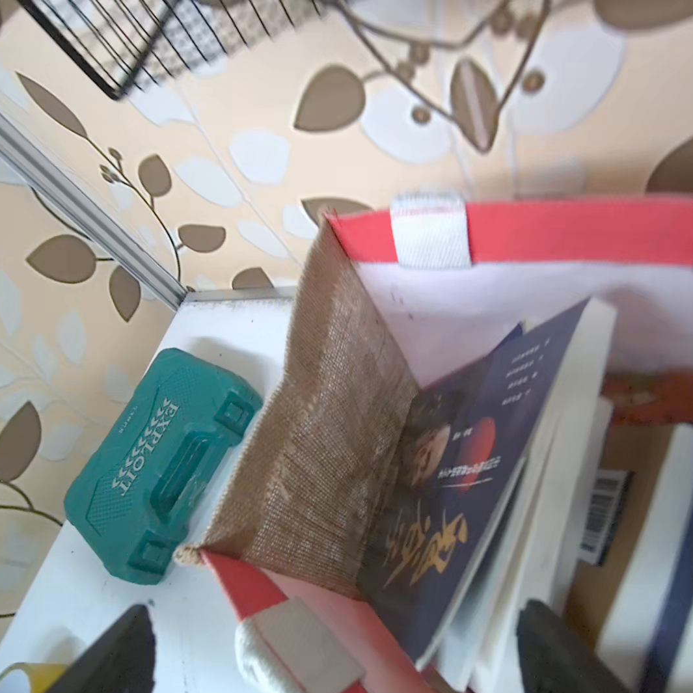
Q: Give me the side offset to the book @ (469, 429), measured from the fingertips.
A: Looks like 3.0 in to the right.
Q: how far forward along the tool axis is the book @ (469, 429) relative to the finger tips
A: Still 5.5 in.
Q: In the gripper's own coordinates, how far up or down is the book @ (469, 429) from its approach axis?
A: Go 1.5 in down.
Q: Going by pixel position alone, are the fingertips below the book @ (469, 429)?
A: Yes.
